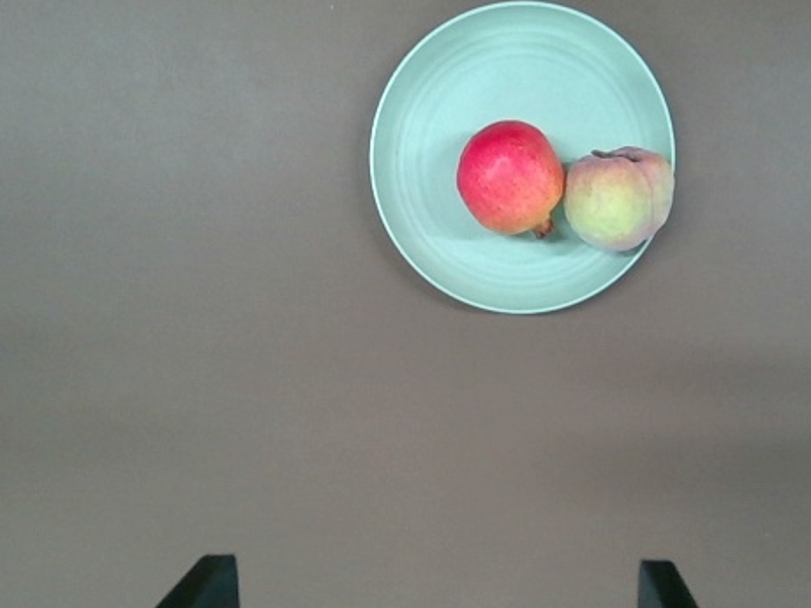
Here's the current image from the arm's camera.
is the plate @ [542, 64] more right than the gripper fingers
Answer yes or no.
Yes

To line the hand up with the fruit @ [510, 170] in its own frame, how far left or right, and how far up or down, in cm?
right 3, up 13

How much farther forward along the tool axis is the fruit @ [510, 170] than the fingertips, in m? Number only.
0.32

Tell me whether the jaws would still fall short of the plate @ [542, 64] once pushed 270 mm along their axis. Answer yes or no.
Yes

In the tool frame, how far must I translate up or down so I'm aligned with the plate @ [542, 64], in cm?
up 22

